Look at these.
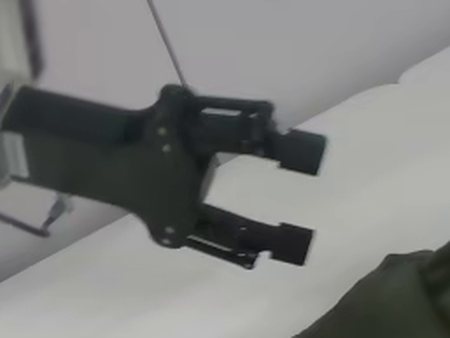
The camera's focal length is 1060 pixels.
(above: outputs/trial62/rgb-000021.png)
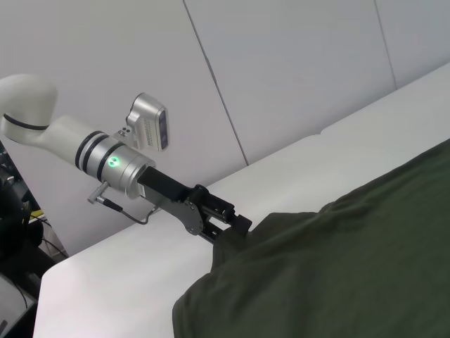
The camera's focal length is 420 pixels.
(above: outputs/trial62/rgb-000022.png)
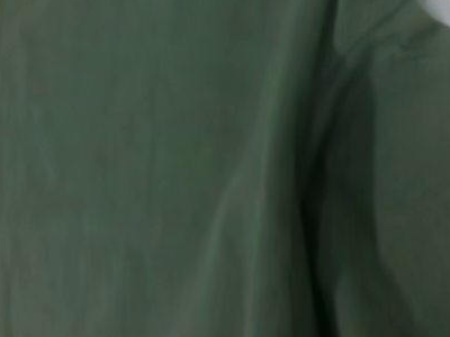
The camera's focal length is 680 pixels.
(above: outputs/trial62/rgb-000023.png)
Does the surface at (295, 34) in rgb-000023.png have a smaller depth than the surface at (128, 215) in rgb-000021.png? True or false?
true
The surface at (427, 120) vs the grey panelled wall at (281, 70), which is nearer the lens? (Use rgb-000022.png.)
the surface at (427, 120)
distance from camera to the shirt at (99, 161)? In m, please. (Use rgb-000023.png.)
around 0.299 metres
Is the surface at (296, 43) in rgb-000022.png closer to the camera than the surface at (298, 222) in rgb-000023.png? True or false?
false
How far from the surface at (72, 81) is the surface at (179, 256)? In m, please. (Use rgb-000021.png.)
around 0.187 metres
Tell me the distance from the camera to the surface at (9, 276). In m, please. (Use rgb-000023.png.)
around 0.319 metres
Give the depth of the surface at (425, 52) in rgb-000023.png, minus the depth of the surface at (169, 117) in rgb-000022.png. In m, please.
-0.584 metres
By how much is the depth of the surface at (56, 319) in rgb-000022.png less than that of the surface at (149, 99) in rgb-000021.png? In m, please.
0.258 metres
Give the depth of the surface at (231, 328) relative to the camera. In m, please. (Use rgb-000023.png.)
around 0.244 metres
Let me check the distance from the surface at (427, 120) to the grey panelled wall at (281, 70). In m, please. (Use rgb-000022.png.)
around 0.289 metres
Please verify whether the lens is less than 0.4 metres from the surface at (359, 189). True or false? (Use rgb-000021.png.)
false
